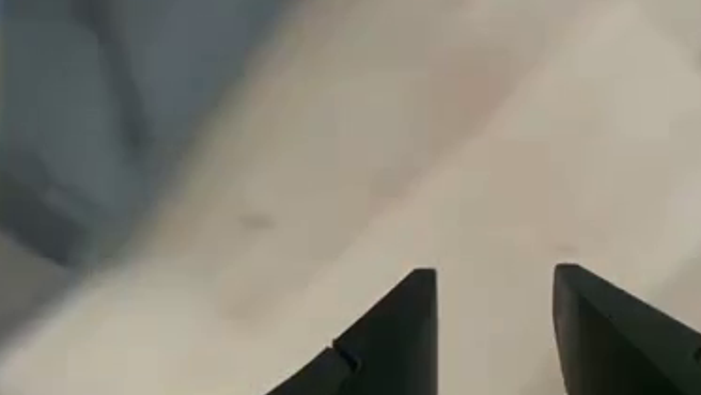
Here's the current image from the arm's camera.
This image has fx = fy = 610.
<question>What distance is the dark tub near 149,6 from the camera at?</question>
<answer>9.0 inches.</answer>
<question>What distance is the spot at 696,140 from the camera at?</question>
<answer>8.2 inches.</answer>
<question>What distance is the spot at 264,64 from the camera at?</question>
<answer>8.9 inches.</answer>
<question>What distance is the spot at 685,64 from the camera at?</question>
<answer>8.0 inches.</answer>
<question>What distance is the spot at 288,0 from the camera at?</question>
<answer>8.7 inches.</answer>
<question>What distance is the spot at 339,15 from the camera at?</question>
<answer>8.6 inches.</answer>
